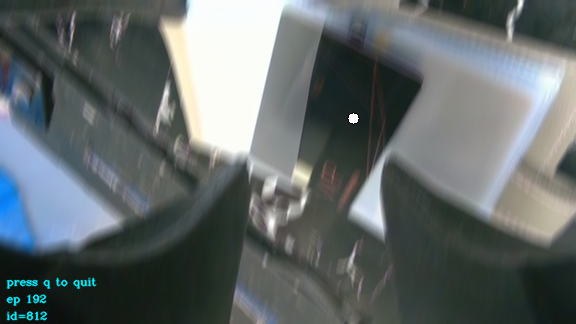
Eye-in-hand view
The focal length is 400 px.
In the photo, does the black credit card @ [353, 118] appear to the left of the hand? no
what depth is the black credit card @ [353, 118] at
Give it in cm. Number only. 15.3
